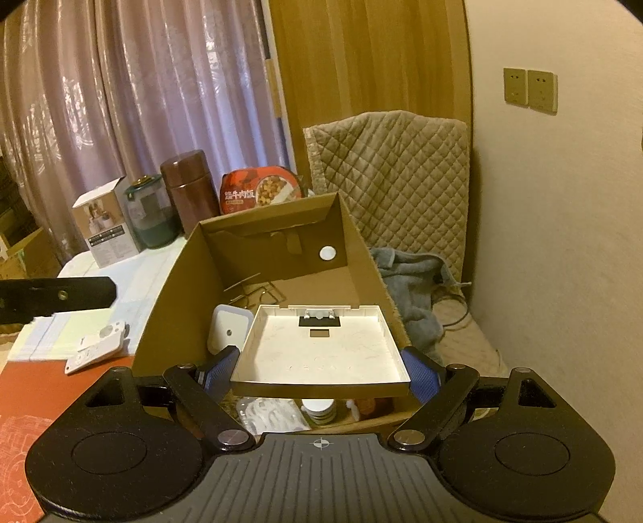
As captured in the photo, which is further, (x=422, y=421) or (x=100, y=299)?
(x=100, y=299)

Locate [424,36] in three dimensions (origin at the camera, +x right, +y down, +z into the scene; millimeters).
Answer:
(258, -596, 528)

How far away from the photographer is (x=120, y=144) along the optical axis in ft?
3.863

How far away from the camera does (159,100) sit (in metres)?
1.169

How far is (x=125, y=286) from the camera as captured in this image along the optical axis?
546 mm

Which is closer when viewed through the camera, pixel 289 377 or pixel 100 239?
pixel 289 377

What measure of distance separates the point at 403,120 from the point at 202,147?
1.105 metres

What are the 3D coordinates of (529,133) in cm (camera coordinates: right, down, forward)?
(45.8, -31.6, 48.4)

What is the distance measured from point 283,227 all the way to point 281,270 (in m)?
0.073

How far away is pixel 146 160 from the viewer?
1.308 meters

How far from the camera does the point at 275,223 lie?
0.420 m

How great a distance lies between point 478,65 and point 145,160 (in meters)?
1.531

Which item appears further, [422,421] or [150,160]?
[150,160]

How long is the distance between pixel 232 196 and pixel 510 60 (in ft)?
2.367

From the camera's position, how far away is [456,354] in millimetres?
676

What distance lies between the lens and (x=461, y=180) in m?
0.686

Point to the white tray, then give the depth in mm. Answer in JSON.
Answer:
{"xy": [322, 354], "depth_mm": 146}

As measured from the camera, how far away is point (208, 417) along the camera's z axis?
6.4 cm
